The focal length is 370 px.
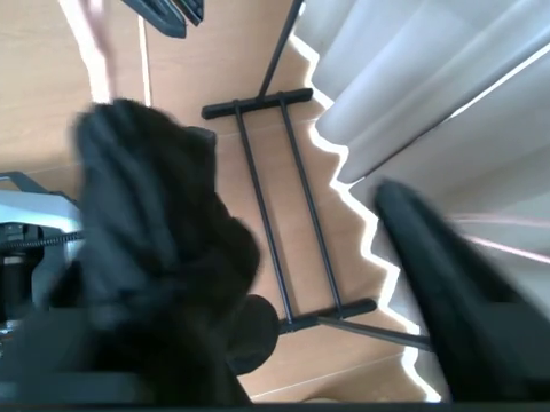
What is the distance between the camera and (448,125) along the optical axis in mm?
837

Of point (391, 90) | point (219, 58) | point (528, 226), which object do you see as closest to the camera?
point (528, 226)

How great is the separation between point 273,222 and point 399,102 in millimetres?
502

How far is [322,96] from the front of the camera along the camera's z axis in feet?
4.18

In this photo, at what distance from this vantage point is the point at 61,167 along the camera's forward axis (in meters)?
1.11

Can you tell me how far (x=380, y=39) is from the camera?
0.93 m

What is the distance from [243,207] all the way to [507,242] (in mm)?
697

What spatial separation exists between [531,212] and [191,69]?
104.0 centimetres

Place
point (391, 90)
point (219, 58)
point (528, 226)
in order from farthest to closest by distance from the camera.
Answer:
point (219, 58) > point (391, 90) > point (528, 226)

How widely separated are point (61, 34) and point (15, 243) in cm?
76.9

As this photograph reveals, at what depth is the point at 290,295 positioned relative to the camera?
1.15 metres

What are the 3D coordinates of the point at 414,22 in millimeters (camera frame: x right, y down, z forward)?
(295, -392, 811)

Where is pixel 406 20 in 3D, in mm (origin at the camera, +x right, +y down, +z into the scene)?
(285, -407, 829)

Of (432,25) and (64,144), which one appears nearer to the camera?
(432,25)

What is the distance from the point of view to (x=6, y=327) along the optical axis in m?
0.82

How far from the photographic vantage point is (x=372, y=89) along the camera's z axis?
3.388ft

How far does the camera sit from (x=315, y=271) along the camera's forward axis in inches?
46.31

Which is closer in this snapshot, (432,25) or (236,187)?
(432,25)

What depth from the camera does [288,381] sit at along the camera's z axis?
1.11 meters

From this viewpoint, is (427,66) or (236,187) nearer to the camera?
(427,66)

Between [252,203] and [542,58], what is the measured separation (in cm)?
79.2

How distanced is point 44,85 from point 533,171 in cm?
134.2

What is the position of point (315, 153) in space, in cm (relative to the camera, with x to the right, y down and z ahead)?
(13.2, -17.3, 124.6)
